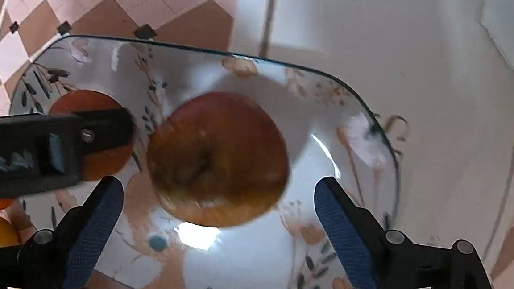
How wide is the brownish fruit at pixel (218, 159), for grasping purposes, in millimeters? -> It measures about 59 millimeters.
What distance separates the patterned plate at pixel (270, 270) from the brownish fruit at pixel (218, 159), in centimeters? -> Somewhere around 10.1 centimeters.
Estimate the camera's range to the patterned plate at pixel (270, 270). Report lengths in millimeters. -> The patterned plate at pixel (270, 270) sits about 150 millimeters away.
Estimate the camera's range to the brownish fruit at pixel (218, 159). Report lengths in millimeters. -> Its depth is about 105 millimeters.
